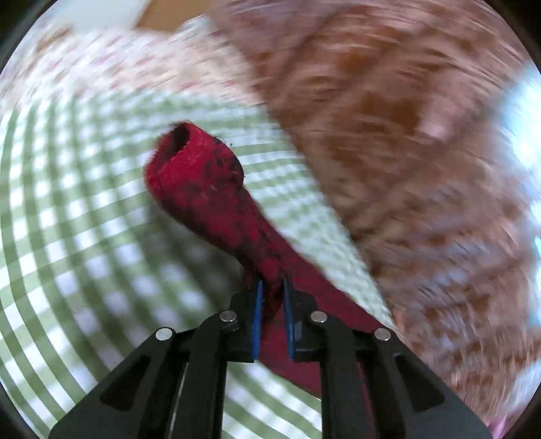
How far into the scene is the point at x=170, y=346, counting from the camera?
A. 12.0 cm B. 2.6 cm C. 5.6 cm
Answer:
C.
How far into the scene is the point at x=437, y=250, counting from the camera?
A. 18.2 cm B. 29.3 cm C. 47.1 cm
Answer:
B.
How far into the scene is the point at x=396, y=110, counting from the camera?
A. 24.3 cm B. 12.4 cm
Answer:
A.
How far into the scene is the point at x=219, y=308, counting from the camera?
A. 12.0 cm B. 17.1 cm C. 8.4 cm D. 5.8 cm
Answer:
B.
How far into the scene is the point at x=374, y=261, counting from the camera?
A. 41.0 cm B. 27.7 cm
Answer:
A.
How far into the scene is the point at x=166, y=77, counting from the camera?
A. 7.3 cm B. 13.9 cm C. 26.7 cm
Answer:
C.
